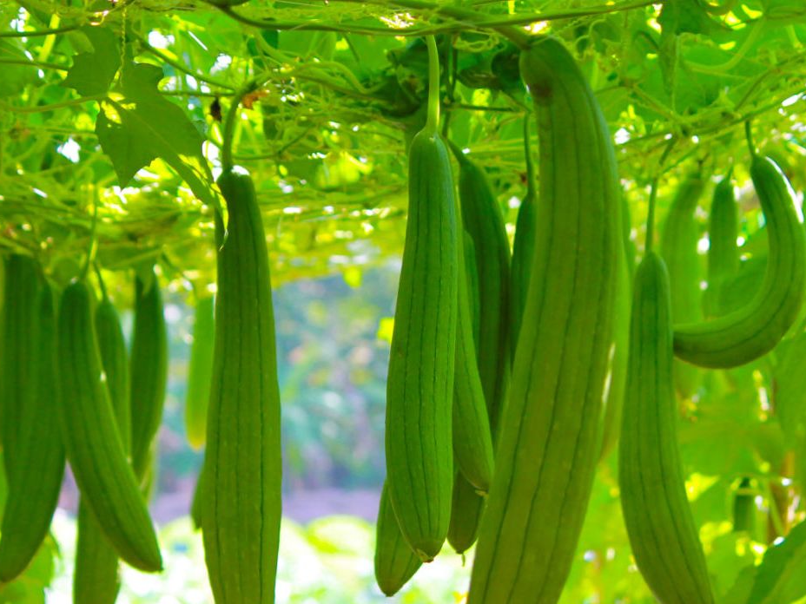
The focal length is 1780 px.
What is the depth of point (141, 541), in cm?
142.5
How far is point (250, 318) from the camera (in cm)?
123.8
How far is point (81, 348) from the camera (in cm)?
152.9
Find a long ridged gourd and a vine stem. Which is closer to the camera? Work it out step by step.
Long ridged gourd: pixel (548, 381), depth ≈ 105.0 cm
Vine stem: pixel (433, 85), depth ≈ 118.9 cm
Compare the depths: 105.0 < 118.9
Answer: long ridged gourd
